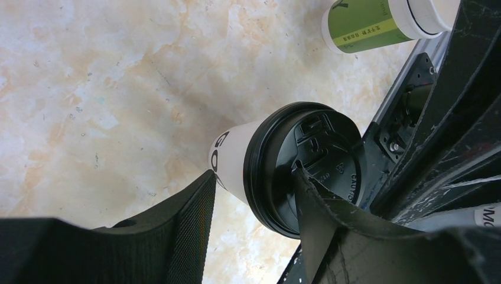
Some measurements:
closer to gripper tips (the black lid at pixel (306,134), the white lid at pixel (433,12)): The black lid.
